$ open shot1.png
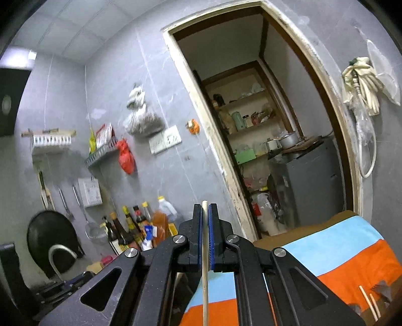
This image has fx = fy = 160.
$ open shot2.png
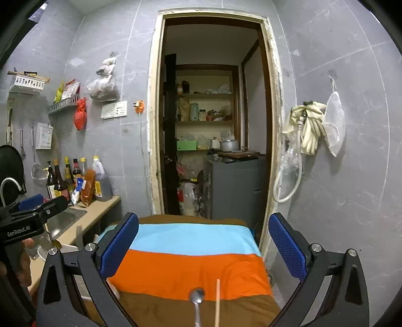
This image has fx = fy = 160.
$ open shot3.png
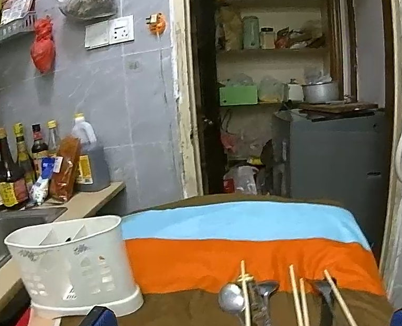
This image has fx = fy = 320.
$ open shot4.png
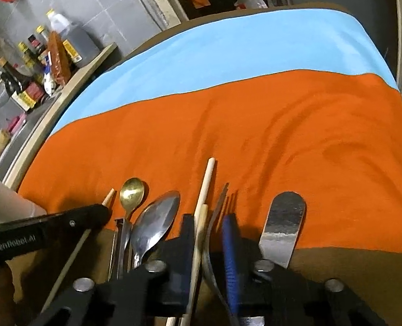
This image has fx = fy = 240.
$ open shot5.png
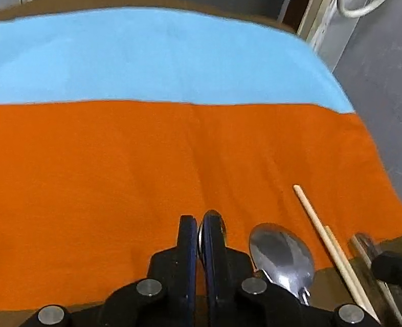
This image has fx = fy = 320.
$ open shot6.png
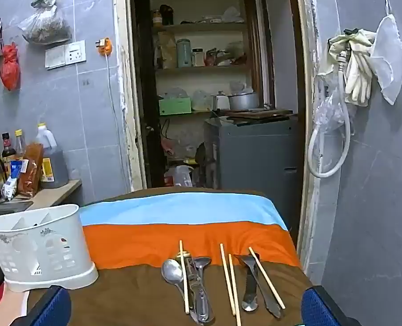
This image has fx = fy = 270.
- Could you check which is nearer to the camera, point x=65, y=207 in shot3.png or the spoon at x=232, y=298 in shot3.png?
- The spoon at x=232, y=298 in shot3.png, I think.
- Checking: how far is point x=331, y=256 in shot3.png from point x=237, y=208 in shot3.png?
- I'd say 250 millimetres.
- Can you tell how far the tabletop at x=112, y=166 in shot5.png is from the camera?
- 202 millimetres, roughly.
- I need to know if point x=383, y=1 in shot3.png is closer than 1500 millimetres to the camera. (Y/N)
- Y
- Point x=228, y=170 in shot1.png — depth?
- Depth: 706 millimetres.
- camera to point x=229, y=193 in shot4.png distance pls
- 152 millimetres or so.
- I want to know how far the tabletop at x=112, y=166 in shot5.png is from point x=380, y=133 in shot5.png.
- Approximately 781 millimetres.
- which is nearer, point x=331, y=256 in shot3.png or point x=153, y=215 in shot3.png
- Pretty sure it's point x=331, y=256 in shot3.png.
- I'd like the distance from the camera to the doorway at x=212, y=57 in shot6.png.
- Its depth is about 2193 millimetres.
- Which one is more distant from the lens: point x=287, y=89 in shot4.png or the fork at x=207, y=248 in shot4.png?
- I'd go with point x=287, y=89 in shot4.png.
